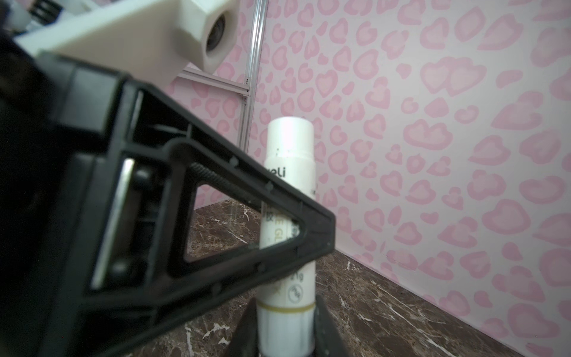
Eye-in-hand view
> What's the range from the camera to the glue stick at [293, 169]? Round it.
Depth: 9 centimeters.
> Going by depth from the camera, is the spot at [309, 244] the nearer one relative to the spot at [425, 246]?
Yes
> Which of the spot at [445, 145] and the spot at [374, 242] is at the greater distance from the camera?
The spot at [374, 242] is deeper.
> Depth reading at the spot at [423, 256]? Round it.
The spot at [423, 256] sits about 53 centimeters away.
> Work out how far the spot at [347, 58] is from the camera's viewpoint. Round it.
Around 59 centimeters.
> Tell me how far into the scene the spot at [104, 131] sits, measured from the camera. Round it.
I'd say 5 centimeters.
